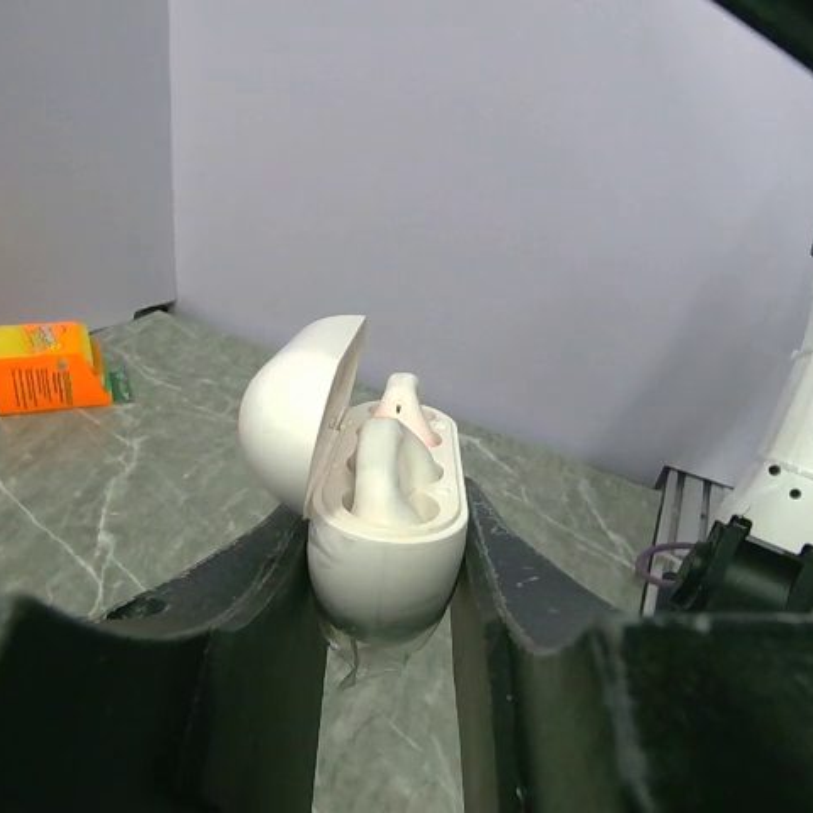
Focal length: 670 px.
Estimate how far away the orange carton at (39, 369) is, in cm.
71.6
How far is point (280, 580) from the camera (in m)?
0.088
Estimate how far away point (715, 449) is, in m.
0.737
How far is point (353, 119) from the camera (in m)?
0.740
